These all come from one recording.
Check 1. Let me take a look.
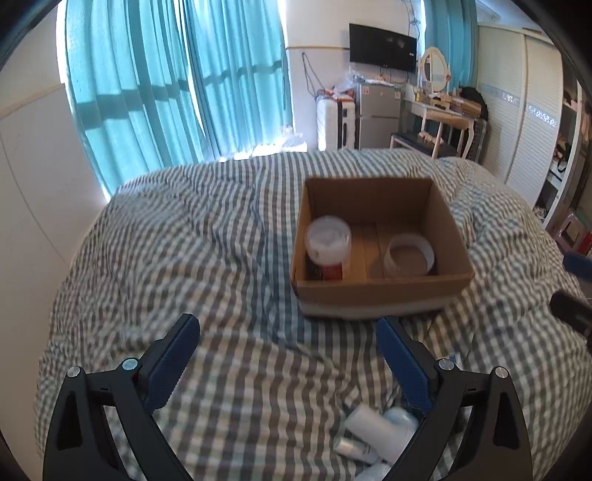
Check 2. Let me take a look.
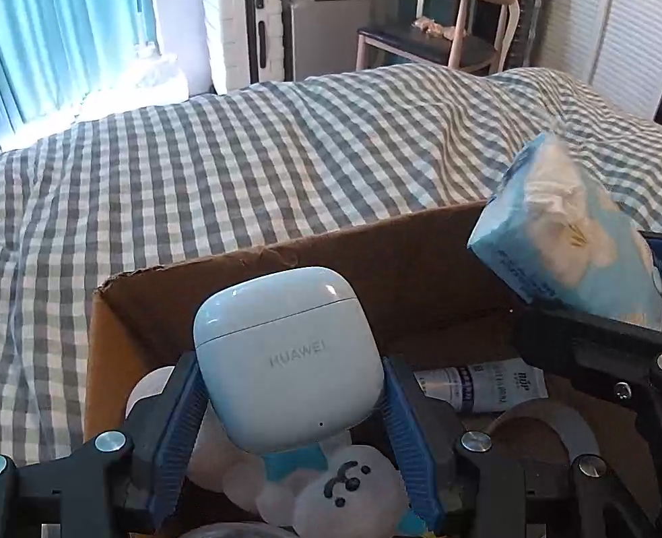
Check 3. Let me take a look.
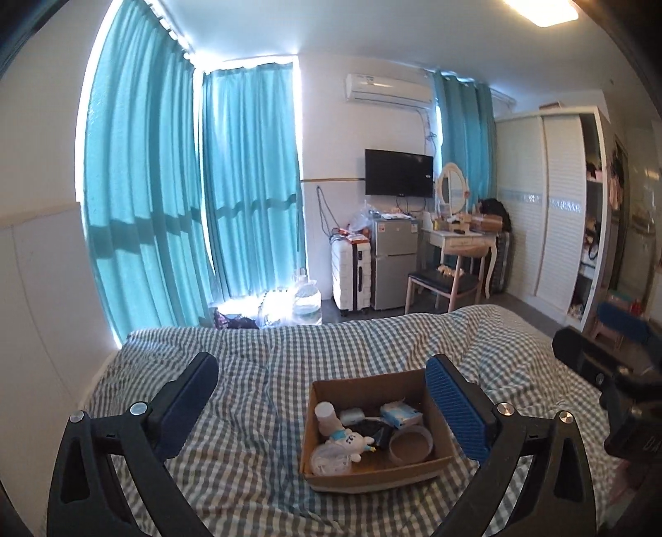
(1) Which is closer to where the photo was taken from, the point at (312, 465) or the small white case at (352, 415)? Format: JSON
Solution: {"value": "point at (312, 465)"}
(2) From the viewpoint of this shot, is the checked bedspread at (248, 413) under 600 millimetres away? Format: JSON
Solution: {"value": true}
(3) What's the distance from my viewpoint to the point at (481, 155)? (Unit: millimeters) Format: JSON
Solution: {"value_mm": 2224}
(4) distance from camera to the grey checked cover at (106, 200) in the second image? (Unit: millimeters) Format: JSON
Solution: {"value_mm": 298}
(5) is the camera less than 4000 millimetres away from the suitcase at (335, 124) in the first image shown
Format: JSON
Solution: {"value": true}
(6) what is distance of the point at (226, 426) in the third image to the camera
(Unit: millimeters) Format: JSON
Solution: {"value_mm": 418}
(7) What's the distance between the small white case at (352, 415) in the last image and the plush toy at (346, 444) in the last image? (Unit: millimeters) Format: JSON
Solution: {"value_mm": 88}
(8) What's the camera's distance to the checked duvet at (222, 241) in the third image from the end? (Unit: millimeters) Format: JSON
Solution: {"value_mm": 397}
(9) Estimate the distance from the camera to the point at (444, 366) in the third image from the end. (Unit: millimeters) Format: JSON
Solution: {"value_mm": 63}
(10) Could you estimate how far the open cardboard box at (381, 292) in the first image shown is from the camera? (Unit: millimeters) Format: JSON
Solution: {"value_mm": 229}
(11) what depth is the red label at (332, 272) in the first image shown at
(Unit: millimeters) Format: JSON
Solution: {"value_mm": 308}
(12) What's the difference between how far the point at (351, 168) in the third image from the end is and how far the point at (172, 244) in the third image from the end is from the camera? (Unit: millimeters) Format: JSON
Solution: {"value_mm": 201}
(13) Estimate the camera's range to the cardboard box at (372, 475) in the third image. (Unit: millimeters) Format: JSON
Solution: {"value_mm": 268}
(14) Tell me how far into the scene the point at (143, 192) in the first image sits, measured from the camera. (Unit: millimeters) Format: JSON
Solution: {"value_mm": 520}
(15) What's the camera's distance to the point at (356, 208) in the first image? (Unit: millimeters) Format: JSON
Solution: {"value_mm": 375}
